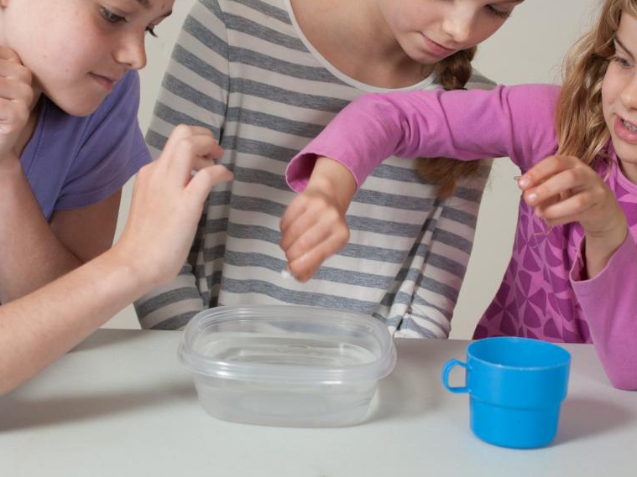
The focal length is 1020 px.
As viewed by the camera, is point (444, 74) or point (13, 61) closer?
point (13, 61)

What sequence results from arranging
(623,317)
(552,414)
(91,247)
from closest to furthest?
(552,414) < (623,317) < (91,247)

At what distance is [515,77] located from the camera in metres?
2.65

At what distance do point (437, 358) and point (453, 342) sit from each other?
70 mm

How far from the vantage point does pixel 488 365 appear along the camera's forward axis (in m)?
0.94

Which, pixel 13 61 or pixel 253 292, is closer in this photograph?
pixel 13 61

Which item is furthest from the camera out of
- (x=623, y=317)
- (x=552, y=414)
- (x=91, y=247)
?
(x=91, y=247)

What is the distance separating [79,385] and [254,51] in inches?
23.5

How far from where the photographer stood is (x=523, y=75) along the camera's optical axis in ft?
8.69

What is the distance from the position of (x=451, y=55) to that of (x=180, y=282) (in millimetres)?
522

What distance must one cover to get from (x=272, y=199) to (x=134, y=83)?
0.27m

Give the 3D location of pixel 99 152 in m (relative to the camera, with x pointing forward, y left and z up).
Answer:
(1.33, 0.28, 0.11)

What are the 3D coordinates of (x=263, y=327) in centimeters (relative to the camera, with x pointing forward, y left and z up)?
(112, 6, -10)

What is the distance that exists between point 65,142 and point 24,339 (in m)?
0.39

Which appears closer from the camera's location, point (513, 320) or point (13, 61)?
point (13, 61)

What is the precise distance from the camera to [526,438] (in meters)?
0.93

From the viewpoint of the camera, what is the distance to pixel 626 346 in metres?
1.07

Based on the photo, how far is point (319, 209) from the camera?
106cm

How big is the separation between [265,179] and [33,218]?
392 mm

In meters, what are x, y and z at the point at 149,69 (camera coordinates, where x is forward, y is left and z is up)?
(2.54, 0.42, 0.42)

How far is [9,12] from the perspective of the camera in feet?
3.64

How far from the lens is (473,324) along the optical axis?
2.94 meters

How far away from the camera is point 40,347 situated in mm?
954
